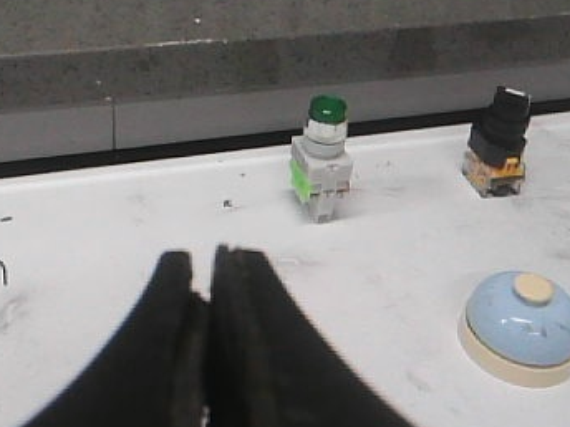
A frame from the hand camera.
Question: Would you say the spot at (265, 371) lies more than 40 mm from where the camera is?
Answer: Yes.

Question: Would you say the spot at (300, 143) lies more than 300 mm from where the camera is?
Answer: Yes.

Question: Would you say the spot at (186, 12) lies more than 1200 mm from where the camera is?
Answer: No.

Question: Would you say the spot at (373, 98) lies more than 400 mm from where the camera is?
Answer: Yes.

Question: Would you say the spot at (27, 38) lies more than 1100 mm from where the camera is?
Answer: No.

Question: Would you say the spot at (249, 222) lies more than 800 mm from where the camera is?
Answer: No.

